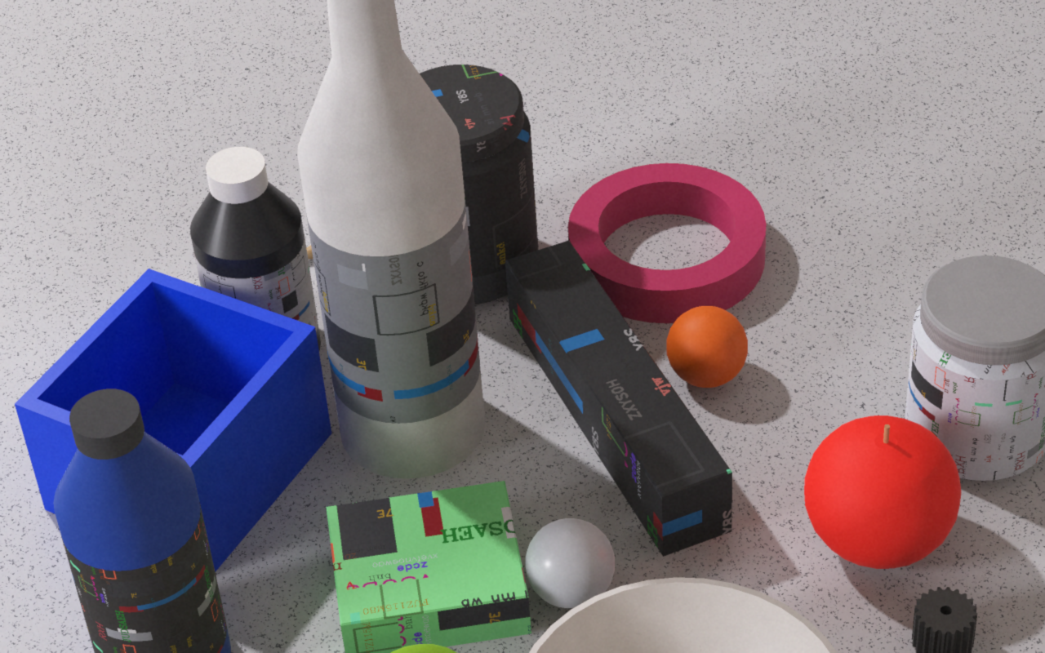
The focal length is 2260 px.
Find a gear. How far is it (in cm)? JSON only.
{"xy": [944, 622], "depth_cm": 103.8}
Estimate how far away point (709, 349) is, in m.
1.16
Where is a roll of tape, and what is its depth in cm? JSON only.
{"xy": [671, 197], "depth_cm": 129.1}
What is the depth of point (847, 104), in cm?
136.7
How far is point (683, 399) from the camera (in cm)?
118.7
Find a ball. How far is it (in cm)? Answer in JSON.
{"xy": [707, 346], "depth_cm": 116.3}
